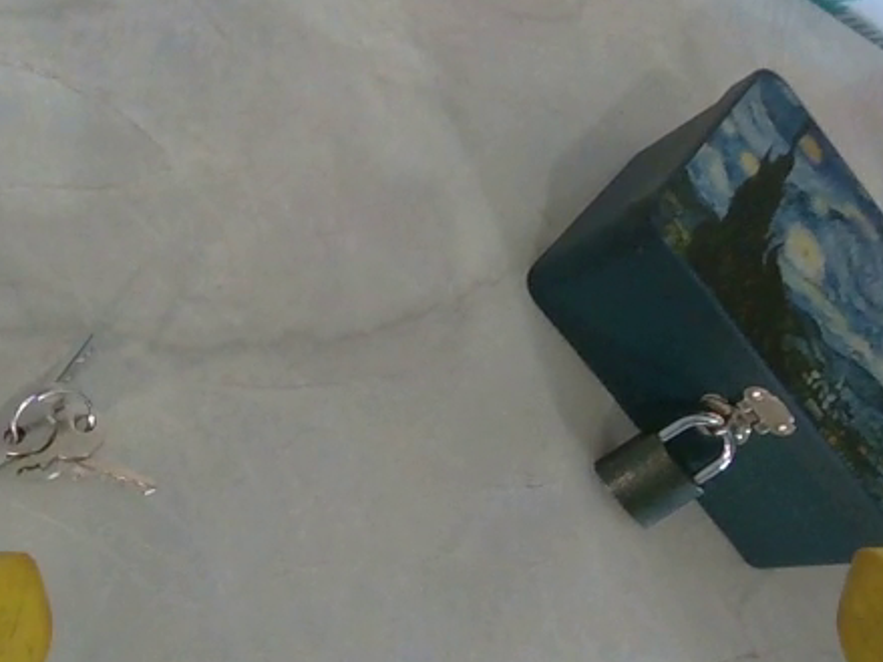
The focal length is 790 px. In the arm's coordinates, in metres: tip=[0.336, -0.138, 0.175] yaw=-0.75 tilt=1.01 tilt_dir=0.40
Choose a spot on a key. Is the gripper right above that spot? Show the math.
Key: pixel (55, 435)
Where the gripper would land: (128, 630)
Offset right in the picture ≈ -0.027 m
Offset up in the picture ≈ 0.050 m
Picture right, in the arm's axes = (cos(yaw), sin(yaw)) = (cos(-0.75), sin(-0.75)) = (0.732, -0.682)
Picture up, in the arm's axes = (-sin(yaw), cos(yaw)) = (0.682, 0.732)
Move = offset right · picture right + offset up · picture up = -0.027 · (0.732, -0.682) + 0.050 · (0.682, 0.732) = (0.014, 0.055) m
New position = tip + move = (0.336, -0.138) + (0.014, 0.055) = (0.350, -0.083) m
Length of the move = √(0.014² + 0.055²) = 0.057 m
Lined up (within 0.02 m)? 0.057 ≥ 0.02, so no
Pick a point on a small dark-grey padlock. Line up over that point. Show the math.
Small dark-grey padlock: pixel (656, 473)
Where the gripper would land: (128, 630)
Offset right in the picture ≈ 0.173 m
Offset up in the picture ≈ 0.055 m
Picture right, in the arm's axes = (cos(yaw), sin(yaw)) = (cos(-0.75), sin(-0.75)) = (0.732, -0.682)
Picture up, in the arm's axes = (-sin(yaw), cos(yaw)) = (0.682, 0.732)
Move = offset right · picture right + offset up · picture up = 0.173 · (0.732, -0.682) + 0.055 · (0.682, 0.732) = (0.164, -0.078) m
New position = tip + move = (0.336, -0.138) + (0.164, -0.078) = (0.500, -0.216) m
Length of the move = √(0.164² + (-0.078)²) = 0.182 m
Lined up already (within 0.02 m)? 0.182 ≥ 0.02, so no
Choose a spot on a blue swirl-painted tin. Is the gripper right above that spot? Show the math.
Blue swirl-painted tin: pixel (809, 294)
Where the gripper would land: (128, 630)
Offset right in the picture ≈ 0.209 m
Offset up in the picture ≈ 0.116 m
Picture right, in the arm's axes = (cos(yaw), sin(yaw)) = (cos(-0.75), sin(-0.75)) = (0.732, -0.682)
Picture up, in the arm's axes = (-sin(yaw), cos(yaw)) = (0.682, 0.732)
Move = offset right · picture right + offset up · picture up = 0.209 · (0.732, -0.682) + 0.116 · (0.682, 0.732) = (0.232, -0.058) m
New position = tip + move = (0.336, -0.138) + (0.232, -0.058) = (0.568, -0.196) m
Length of the move = √(0.232² + (-0.058)²) = 0.239 m
Lined up (within 0.02 m)? 0.239 ≥ 0.02, so no
